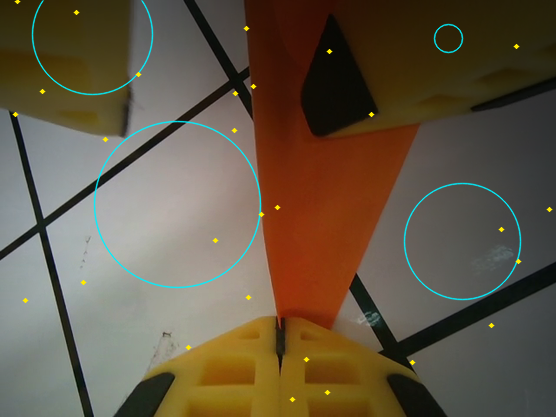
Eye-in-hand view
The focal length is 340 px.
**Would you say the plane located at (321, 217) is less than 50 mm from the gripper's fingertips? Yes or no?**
yes

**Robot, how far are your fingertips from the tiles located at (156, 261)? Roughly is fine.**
Approximately 52 mm.

